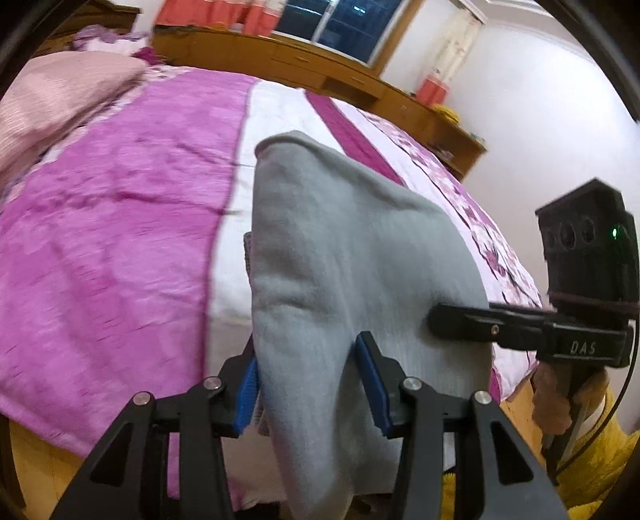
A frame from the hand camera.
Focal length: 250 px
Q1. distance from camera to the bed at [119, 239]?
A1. Estimated at 212 millimeters.

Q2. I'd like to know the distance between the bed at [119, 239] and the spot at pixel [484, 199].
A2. 2479 millimeters or so.

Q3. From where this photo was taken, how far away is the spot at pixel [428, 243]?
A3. 139 millimeters.

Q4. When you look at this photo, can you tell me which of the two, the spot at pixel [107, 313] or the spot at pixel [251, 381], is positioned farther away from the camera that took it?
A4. My answer is the spot at pixel [107, 313].

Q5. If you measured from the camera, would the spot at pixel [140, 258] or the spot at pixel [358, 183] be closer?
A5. The spot at pixel [358, 183] sits closer.

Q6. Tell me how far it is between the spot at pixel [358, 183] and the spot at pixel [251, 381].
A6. Approximately 115 millimeters.

